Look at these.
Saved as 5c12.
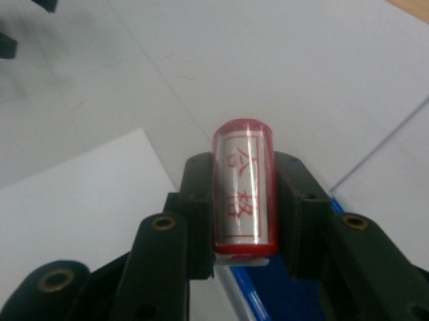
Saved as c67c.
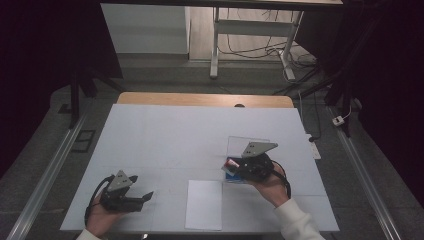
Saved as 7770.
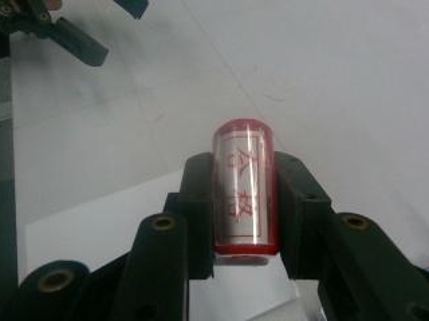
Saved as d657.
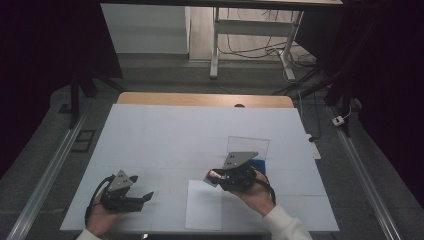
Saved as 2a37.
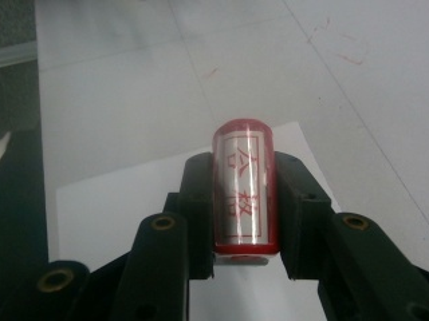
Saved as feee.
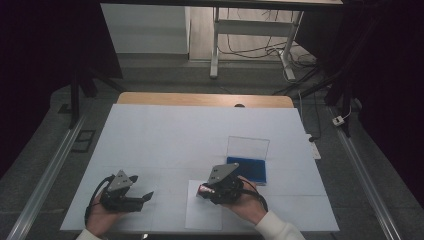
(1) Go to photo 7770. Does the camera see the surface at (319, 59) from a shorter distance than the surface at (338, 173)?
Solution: no
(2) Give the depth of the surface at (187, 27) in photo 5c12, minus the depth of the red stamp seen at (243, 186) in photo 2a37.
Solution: 240 millimeters
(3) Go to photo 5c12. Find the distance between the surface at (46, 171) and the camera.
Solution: ~222 millimeters
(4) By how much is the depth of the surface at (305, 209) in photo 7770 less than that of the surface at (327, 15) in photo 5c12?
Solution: 269 millimeters
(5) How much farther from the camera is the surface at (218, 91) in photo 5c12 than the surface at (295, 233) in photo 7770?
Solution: 195 millimeters
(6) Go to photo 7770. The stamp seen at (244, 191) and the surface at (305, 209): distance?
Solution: ~20 millimeters
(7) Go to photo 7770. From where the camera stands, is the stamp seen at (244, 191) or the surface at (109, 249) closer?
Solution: the stamp seen at (244, 191)
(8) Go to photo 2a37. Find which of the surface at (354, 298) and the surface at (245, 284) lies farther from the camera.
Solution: the surface at (245, 284)
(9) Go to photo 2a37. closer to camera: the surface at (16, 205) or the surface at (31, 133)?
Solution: the surface at (16, 205)
